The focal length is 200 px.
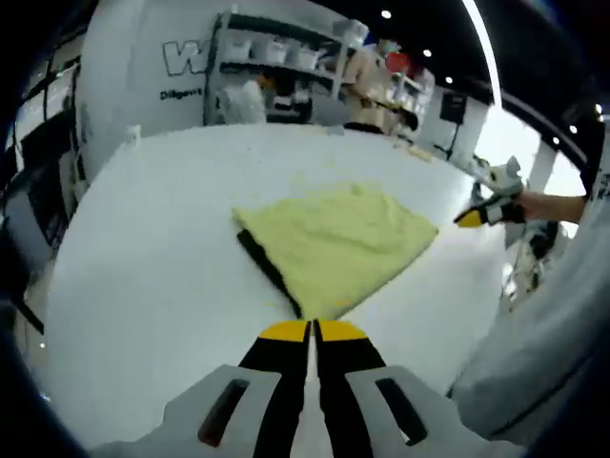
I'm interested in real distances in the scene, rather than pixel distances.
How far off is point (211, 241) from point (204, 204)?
0.10 metres

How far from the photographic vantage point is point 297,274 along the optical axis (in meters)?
0.24

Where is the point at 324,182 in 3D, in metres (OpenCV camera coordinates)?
(0.034, -0.114, 0.470)

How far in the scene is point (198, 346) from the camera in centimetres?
14.9

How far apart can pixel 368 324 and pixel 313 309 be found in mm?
65

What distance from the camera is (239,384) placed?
54 mm

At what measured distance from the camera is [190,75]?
1.46 m

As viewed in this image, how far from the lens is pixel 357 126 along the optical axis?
1.49 metres

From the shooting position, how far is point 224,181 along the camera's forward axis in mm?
398

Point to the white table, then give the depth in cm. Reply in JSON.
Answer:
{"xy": [153, 258], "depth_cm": 21.2}

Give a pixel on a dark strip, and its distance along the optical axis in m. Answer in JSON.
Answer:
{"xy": [267, 269], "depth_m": 0.240}

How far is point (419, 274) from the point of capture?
0.28 m

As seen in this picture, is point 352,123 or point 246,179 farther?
point 352,123

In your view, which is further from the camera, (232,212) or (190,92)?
(190,92)

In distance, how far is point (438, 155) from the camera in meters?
1.88

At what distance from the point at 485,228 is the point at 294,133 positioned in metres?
0.90

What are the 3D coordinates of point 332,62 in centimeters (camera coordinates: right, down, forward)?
(29.0, -222.7, 199.3)

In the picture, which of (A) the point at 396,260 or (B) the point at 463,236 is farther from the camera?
(B) the point at 463,236

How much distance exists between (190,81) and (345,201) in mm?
2407
